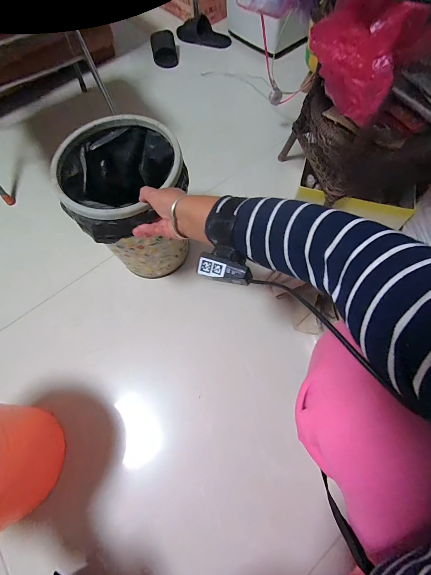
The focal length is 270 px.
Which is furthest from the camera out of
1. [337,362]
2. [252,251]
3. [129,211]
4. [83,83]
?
[83,83]

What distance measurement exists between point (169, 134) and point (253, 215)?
0.320 metres

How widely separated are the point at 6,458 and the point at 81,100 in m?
1.280

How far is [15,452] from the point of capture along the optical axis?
0.441 metres

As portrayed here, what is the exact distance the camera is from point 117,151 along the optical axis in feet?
1.892

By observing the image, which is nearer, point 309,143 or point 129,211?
point 129,211

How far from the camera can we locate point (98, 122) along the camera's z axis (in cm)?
51.3

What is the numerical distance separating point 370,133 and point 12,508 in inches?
37.41

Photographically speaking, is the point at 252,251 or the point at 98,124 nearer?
the point at 252,251

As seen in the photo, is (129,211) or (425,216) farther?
(425,216)

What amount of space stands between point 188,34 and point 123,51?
297 mm

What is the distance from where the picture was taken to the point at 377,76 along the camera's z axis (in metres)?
0.378

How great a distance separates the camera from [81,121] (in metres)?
1.163

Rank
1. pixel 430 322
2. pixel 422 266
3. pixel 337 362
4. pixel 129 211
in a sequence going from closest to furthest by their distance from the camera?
pixel 430 322
pixel 422 266
pixel 337 362
pixel 129 211

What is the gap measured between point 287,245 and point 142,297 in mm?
597

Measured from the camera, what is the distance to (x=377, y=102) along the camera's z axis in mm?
398

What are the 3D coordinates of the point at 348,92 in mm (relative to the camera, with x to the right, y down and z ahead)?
(193, -283, 390)

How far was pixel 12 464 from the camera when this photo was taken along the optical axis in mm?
431

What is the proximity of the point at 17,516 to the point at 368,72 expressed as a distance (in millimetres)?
870

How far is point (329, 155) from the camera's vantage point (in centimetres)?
62.8

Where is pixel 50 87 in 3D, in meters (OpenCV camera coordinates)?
(-0.643, -0.778, 1.045)

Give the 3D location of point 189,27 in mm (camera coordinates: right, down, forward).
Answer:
(-113, -1141, 1182)

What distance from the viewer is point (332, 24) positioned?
0.340 metres
